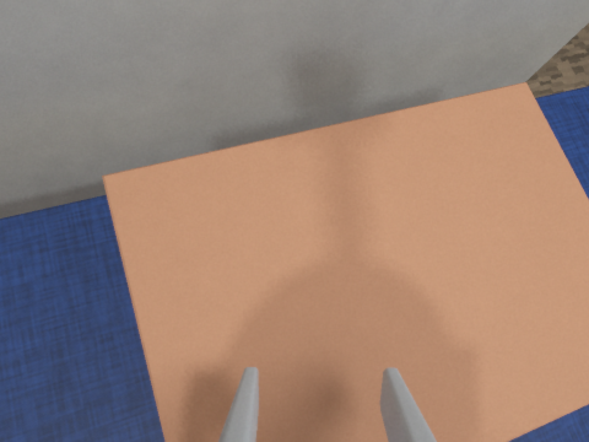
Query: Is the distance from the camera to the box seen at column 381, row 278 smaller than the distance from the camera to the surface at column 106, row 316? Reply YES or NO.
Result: YES
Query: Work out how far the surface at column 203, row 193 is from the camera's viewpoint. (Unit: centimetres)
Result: About 16.4 cm.
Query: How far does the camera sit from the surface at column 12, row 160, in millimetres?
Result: About 287 mm.
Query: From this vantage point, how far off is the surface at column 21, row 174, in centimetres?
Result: Approximately 30.7 cm.
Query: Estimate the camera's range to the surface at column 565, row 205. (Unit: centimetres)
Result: 18.9 cm or so.
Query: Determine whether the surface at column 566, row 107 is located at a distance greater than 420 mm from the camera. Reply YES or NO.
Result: NO
